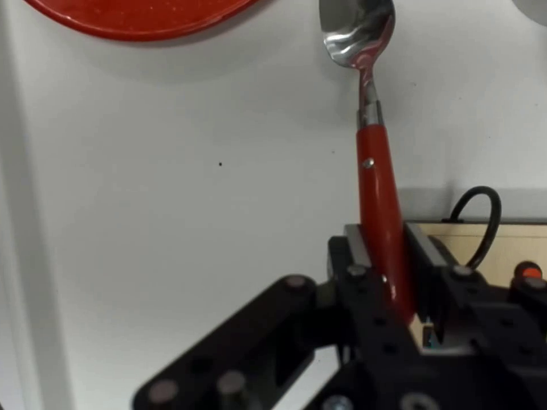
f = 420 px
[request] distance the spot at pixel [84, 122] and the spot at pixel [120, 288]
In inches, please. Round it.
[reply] 5 inches
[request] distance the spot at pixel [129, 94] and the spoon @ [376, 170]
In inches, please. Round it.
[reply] 8 inches
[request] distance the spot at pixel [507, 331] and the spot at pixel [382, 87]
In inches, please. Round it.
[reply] 8 inches
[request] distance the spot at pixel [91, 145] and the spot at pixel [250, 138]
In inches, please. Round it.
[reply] 4 inches
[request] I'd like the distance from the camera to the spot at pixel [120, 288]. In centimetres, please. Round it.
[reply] 30 centimetres
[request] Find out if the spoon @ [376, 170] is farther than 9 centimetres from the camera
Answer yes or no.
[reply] Yes
